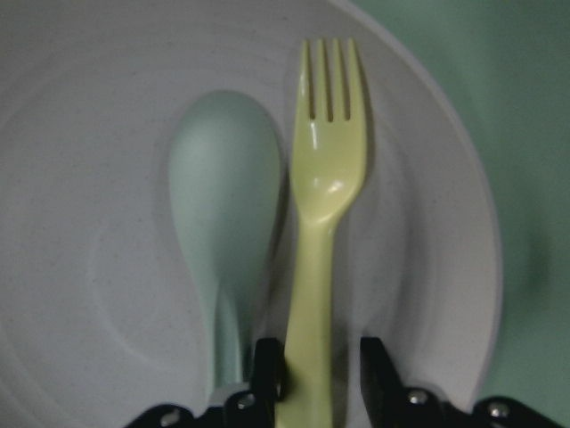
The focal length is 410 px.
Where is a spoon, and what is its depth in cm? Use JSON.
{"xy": [224, 168], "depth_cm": 13.8}
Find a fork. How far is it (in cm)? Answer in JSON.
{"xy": [329, 140], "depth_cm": 13.7}
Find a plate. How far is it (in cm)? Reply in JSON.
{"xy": [101, 341], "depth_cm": 15.7}
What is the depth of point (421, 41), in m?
0.14
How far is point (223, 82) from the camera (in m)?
0.14
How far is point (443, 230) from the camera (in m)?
0.13
